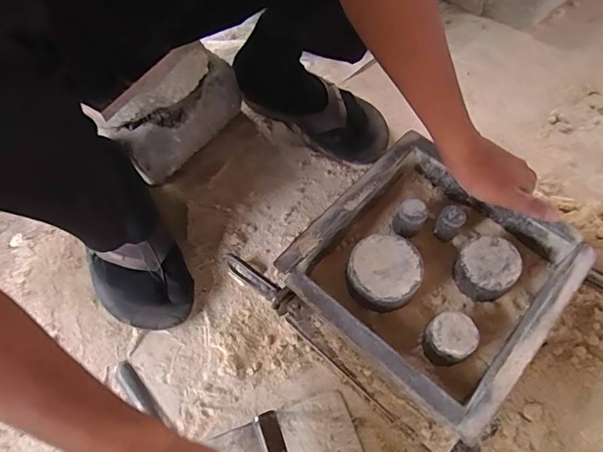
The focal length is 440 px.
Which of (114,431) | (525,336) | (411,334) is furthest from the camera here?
(411,334)

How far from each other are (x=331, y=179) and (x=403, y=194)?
0.147 metres

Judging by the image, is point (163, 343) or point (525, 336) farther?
point (163, 343)

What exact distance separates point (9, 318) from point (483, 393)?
38.3 cm

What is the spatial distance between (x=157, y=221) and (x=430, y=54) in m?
0.368

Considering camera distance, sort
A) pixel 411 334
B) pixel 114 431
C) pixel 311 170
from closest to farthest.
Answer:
pixel 114 431, pixel 411 334, pixel 311 170

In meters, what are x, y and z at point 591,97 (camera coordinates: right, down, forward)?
(0.441, -0.196, 0.671)

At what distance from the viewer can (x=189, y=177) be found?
2.146ft

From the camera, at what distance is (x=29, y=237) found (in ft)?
2.044

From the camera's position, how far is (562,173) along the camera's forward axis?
61.7cm

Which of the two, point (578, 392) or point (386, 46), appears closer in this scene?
point (386, 46)

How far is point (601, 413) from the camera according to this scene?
1.456 feet

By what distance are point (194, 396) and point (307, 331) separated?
0.151 meters

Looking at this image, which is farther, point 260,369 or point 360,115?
point 360,115

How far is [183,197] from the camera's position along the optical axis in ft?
2.081

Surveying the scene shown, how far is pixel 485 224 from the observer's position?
19.80 inches

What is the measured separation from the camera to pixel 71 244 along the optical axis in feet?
2.010

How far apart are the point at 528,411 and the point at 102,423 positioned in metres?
0.413

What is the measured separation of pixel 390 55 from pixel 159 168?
365 mm

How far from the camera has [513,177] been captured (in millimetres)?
452

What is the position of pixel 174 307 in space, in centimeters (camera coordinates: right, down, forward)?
(-15.6, 10.0, 54.1)

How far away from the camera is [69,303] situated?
0.575 m

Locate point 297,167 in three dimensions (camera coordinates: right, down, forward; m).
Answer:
(-0.007, -0.087, 0.658)
